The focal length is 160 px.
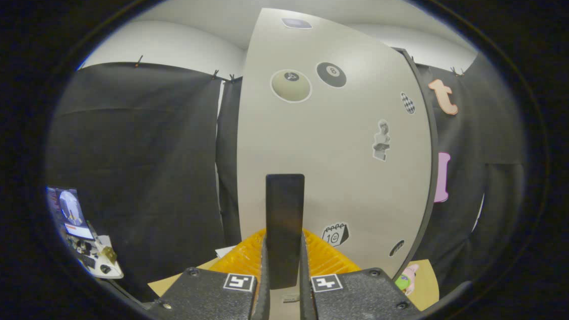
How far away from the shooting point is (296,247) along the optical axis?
4.68 inches

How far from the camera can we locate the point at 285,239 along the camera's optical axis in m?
0.119

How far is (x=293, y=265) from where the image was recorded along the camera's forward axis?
0.383 feet

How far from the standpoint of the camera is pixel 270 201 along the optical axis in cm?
11.9

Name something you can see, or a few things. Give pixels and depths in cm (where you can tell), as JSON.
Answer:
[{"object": "pale cabinet door", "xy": [339, 161]}, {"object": "dark upright handle", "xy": [285, 227], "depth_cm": 11.9}, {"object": "tan floor", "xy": [426, 282]}, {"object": "eight-ball sticker", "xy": [331, 74]}]

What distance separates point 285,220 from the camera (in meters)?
0.120

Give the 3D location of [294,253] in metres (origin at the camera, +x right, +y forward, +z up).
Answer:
(0.009, 0.118, -0.092)

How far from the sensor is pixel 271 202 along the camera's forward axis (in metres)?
0.119

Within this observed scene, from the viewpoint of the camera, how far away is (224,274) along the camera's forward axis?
59mm

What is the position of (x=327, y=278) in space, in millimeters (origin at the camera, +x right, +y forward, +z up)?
(22, 58, -68)

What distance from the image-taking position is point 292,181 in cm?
12.3
